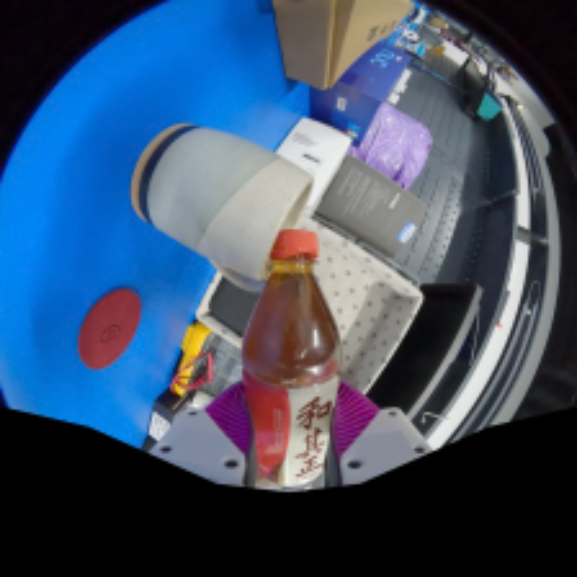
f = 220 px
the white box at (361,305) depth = 44 cm
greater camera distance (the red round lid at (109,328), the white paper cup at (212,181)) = The red round lid
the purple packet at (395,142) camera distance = 36 cm
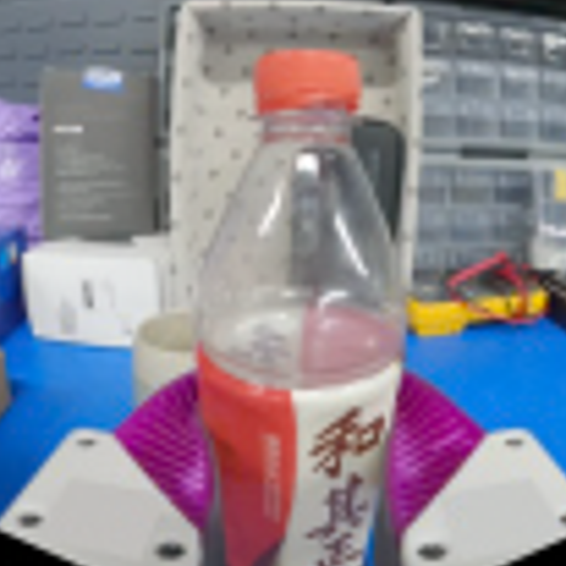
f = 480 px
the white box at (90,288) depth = 44 cm
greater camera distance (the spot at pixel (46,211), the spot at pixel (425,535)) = The spot at pixel (46,211)
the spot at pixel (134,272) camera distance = 44 cm
